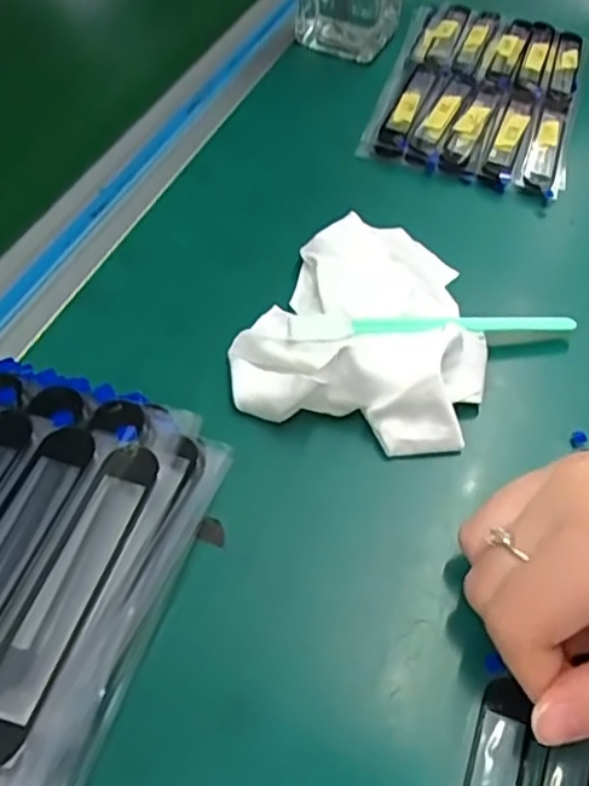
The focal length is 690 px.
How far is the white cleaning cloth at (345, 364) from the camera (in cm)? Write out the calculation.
Edges: (228, 349), (487, 349)
True span ≈ 10.6 cm
Span in pixels = 487 - 228 = 259 px
Distance = focal length * true span / span in pixels = 690 * 10.6 / 259 = 28.2 cm
